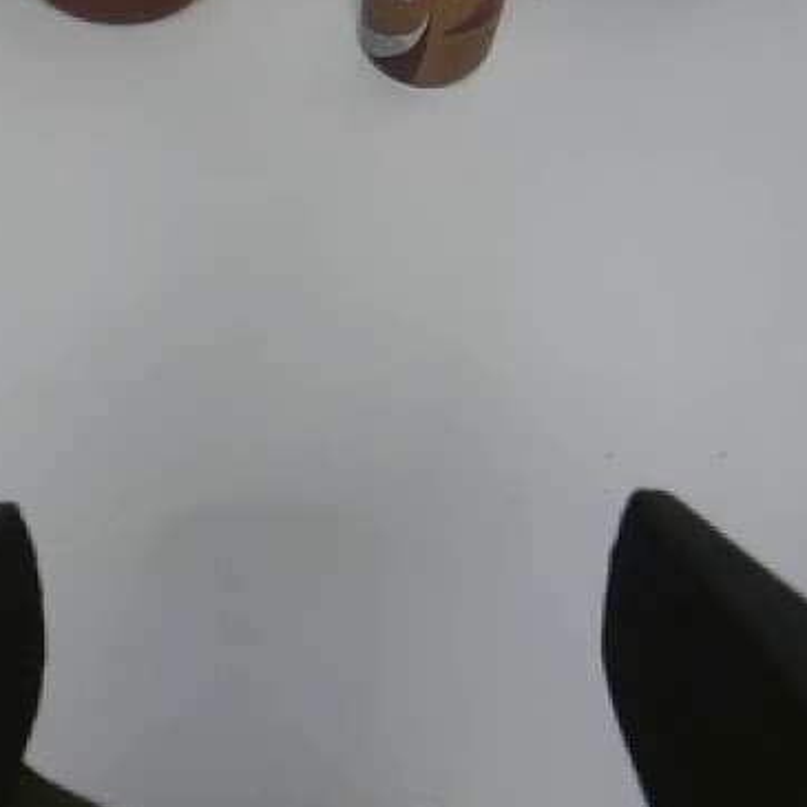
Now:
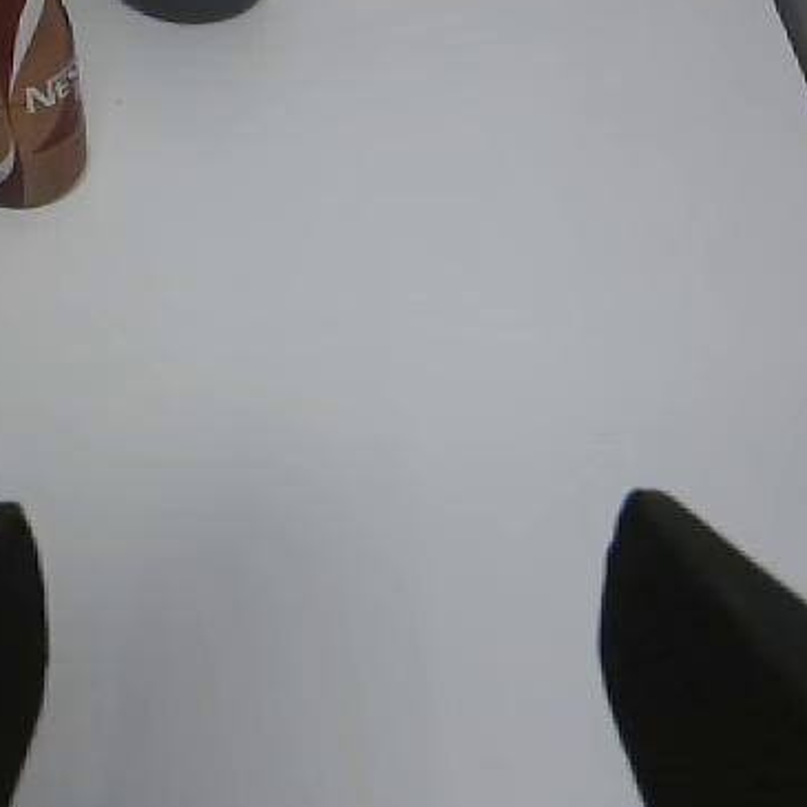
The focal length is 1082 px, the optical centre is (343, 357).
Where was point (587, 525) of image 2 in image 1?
out of view
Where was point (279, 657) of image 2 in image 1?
[519, 627]
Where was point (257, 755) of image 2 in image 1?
[468, 712]
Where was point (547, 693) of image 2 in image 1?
hidden
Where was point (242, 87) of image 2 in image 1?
[670, 17]
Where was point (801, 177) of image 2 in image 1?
out of view
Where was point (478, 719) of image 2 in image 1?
hidden
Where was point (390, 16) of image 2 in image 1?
out of view
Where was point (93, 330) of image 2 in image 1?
[440, 232]
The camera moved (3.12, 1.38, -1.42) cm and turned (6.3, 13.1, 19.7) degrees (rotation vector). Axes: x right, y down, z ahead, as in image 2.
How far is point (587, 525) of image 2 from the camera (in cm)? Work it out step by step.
Same point in image 1: out of view, so can't triangulate
Estimated depth ≈ 38.9 cm
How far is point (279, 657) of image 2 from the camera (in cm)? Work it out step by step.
Same point in image 1: (519, 627)
Lens distortion: small
Corrected for the turn = (519, 627) rotated by (-6.3, -13.1, -19.7) degrees = (378, 714)
Shift in x = 378 − 279 = 99 px
Pixels from centre = 378 − 343 = 35 px
Depth = (focal length × move right − pixels from centre × move ahead) / shift = (1082 × 3.12 − 35 × (-1.42)) / 99 = (3375.84 − (-49.7)) / 99 = 3425.54 / 99 = 34.6 cm
